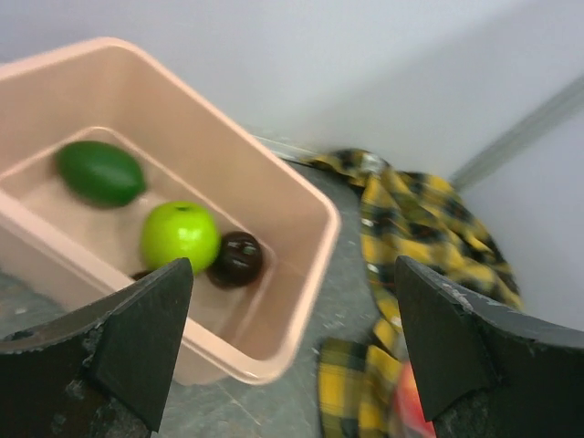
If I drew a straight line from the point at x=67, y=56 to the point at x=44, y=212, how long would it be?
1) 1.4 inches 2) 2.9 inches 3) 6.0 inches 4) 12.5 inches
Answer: 3
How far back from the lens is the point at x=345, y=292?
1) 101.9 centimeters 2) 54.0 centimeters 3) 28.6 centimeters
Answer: 2
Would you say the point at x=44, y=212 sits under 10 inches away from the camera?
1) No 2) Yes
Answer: 1
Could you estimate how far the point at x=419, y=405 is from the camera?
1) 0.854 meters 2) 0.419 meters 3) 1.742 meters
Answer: 2
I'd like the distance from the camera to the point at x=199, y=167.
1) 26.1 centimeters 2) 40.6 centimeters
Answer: 2
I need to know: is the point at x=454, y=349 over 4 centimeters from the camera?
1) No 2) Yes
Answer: 2
